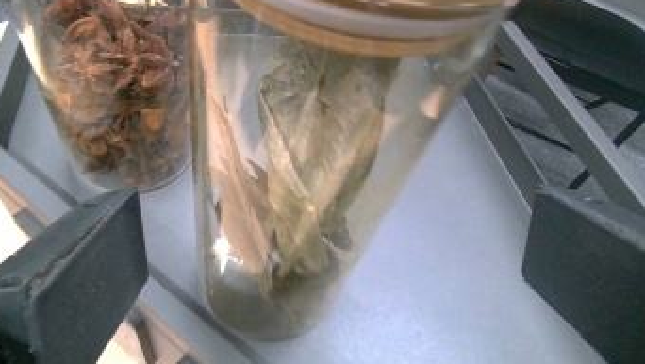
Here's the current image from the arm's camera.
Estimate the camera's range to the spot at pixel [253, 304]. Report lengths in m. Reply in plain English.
0.153 m.
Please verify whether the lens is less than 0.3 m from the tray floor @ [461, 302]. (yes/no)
yes
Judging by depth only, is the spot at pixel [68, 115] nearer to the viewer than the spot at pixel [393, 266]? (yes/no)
yes
